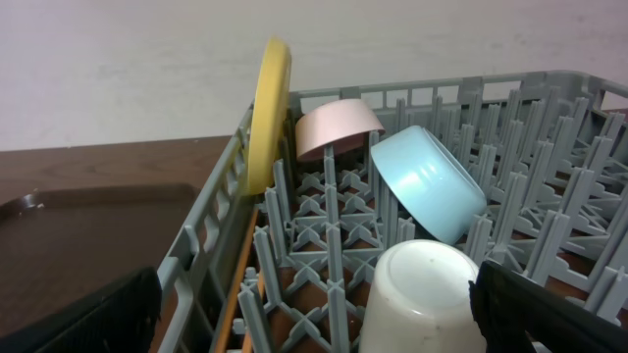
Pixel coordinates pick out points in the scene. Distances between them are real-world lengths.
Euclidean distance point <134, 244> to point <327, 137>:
10.1 inches.
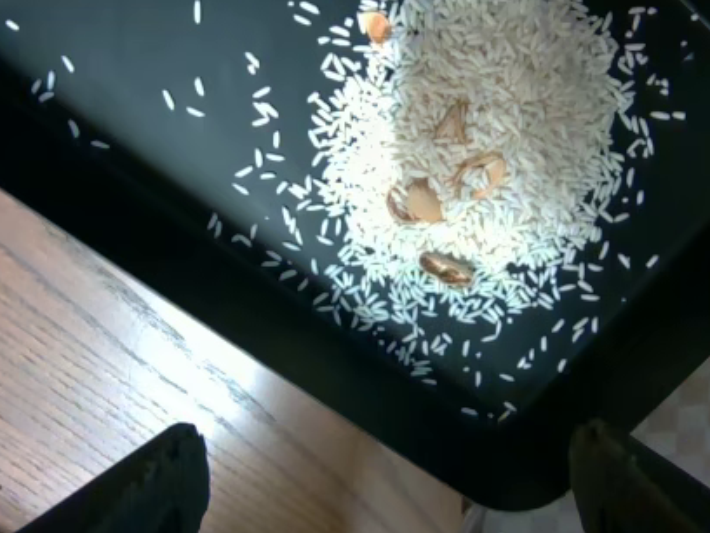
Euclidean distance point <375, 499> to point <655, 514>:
8.3 inches.
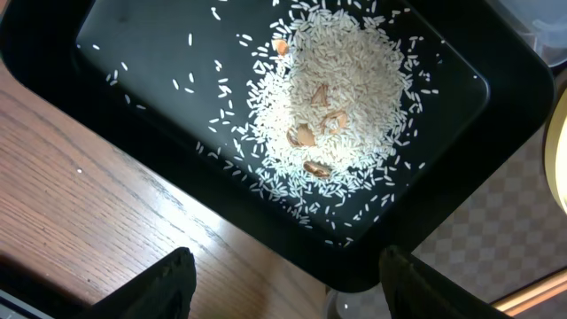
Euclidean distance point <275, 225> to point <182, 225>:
3.1 inches.
